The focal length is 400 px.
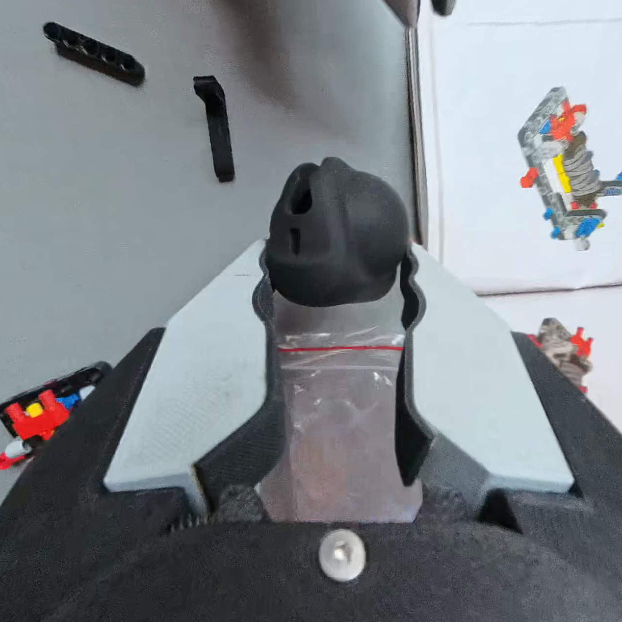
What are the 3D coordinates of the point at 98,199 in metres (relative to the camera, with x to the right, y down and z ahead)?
(-0.099, -0.053, 0.191)

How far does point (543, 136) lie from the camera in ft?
0.57

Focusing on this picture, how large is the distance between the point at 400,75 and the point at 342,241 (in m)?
0.12

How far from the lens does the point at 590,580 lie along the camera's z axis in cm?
4.8

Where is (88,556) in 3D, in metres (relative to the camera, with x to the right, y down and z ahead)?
(-0.029, 0.032, 0.058)

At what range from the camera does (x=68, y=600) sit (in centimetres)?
5.3

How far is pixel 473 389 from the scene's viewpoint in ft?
0.25

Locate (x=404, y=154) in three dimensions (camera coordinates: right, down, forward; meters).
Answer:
(0.047, -0.077, 0.184)

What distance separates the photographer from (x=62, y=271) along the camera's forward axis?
0.20 m

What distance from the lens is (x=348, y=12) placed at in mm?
169

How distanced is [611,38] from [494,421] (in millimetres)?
205

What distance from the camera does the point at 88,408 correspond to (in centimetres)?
7.8

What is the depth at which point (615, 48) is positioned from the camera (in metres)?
0.17

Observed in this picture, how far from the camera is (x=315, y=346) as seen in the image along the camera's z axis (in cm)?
21.0
